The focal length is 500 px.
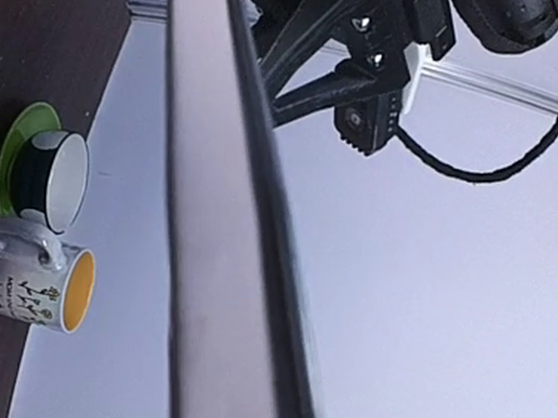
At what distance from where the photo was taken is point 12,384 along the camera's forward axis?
582 millimetres

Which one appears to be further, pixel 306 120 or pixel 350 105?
pixel 306 120

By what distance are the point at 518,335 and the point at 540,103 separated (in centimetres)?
42.9

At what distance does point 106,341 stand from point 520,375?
2.113 ft

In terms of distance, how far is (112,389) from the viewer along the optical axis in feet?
2.112

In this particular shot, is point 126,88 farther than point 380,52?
Yes

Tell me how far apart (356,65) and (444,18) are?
45 mm

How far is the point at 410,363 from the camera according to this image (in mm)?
709

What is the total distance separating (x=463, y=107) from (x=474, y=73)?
0.069m

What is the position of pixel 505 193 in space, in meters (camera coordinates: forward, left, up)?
(0.815, -0.392, 0.030)

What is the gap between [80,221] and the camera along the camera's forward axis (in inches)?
27.99

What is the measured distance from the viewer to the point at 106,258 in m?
0.699

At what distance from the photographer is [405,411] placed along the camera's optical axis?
0.687 metres

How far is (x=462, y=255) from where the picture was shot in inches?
30.34

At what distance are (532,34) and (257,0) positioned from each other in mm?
155

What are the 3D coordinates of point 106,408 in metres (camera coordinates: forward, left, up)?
(0.634, 0.237, -0.278)

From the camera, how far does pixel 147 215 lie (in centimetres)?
72.8

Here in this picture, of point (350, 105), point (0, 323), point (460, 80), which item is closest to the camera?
point (350, 105)

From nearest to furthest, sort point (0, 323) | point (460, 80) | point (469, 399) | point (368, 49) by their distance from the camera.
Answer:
point (368, 49)
point (0, 323)
point (469, 399)
point (460, 80)

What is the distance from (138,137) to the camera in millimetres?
763

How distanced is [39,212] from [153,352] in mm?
290

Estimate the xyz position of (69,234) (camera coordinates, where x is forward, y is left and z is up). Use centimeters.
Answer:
(70.2, 31.1, -3.7)

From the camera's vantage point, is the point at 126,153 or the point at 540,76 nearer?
the point at 126,153
